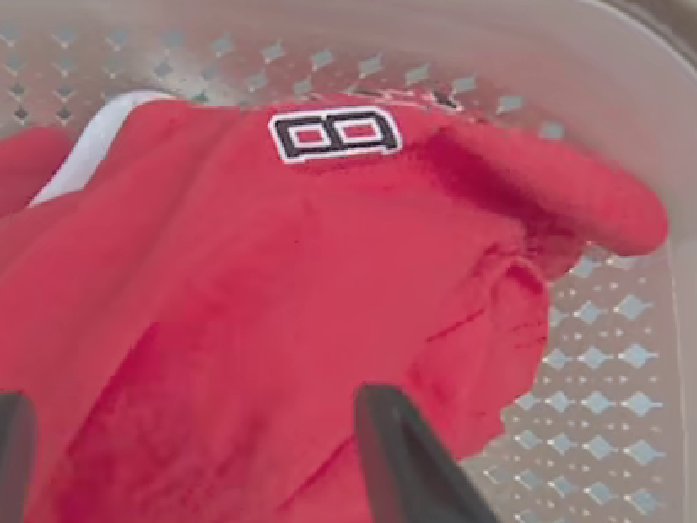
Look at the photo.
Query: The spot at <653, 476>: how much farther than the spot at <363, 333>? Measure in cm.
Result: 4.5cm
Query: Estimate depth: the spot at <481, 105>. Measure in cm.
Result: 18.6cm
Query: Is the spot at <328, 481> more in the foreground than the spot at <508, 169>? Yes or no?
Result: Yes
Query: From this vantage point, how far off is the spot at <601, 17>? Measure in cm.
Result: 16.8cm
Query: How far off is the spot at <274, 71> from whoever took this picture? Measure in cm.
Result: 17.6cm
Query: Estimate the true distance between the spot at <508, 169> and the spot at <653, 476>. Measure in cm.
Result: 7.8cm
